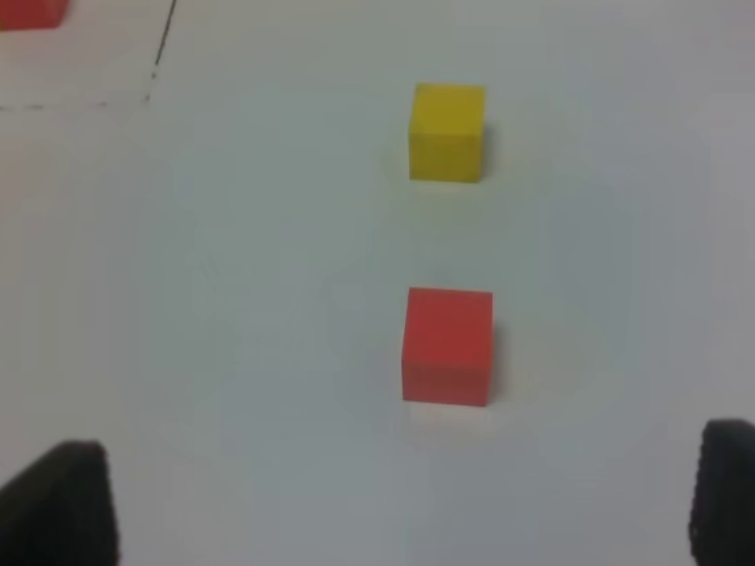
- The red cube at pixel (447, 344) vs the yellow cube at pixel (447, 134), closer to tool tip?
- The red cube, it's closer.
